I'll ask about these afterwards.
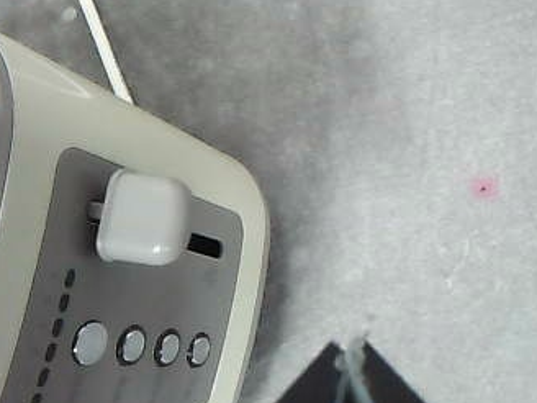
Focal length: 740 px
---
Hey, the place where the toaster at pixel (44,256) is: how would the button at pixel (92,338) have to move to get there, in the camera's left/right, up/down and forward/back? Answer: 7 mm to the left, 27 mm up, 20 mm back
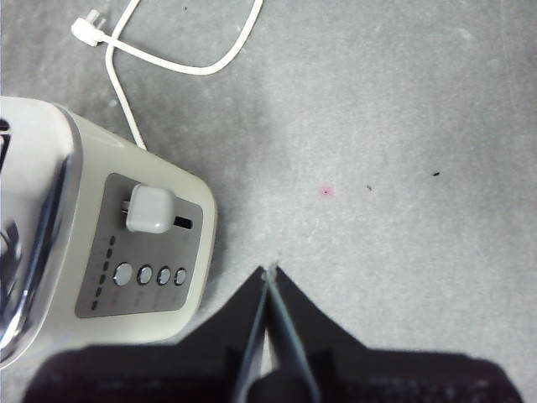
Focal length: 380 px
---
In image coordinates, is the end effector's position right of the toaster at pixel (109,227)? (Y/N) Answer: Y
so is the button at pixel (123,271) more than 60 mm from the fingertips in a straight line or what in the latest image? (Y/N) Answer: Y
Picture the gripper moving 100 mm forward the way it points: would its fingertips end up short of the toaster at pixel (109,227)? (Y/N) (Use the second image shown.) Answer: N
